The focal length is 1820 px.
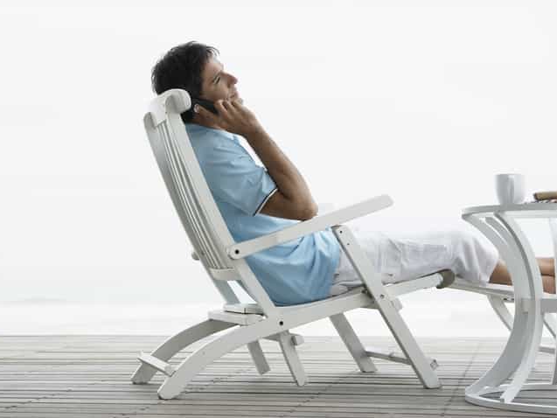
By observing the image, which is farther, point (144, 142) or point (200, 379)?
point (144, 142)

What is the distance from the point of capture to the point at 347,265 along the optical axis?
230 inches

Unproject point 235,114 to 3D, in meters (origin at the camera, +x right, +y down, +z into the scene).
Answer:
(-0.13, -0.28, 5.46)

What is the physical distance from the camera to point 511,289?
5898 mm

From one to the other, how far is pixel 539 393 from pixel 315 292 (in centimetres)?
79

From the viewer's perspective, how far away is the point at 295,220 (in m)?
6.21

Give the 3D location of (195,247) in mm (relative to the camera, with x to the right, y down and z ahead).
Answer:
(-270, 124, 5921)

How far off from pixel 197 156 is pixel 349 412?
1.26 meters

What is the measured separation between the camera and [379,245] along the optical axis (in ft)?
19.3

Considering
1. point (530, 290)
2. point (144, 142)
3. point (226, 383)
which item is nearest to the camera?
point (530, 290)

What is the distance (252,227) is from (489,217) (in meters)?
0.98

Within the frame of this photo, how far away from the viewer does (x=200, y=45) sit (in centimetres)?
591

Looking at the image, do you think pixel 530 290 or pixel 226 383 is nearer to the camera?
pixel 530 290

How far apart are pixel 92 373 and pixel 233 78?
147cm

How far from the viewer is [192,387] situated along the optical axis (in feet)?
19.5

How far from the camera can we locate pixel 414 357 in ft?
18.4

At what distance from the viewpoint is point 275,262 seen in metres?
5.79

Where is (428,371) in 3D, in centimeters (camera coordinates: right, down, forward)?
(47, 51, 566)

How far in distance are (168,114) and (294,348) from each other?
105cm

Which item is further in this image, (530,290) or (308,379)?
(308,379)

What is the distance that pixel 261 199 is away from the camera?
5587 mm

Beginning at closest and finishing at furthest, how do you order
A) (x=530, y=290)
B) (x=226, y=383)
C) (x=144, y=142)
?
1. (x=530, y=290)
2. (x=226, y=383)
3. (x=144, y=142)

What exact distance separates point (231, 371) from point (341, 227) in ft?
5.16
